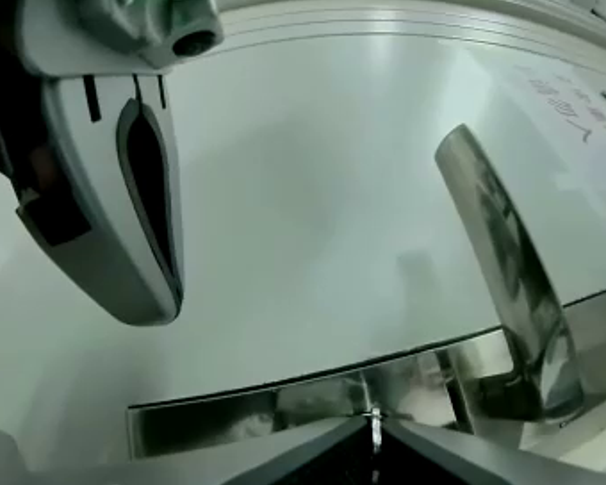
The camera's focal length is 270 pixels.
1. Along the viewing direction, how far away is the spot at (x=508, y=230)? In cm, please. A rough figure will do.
8 cm
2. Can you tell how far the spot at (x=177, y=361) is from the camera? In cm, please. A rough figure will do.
15 cm
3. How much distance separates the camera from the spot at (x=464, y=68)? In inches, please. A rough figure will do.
11 in
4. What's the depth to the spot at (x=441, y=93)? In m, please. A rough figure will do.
0.25 m
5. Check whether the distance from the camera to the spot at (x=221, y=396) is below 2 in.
no
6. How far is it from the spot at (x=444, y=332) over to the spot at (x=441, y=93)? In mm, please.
260 mm
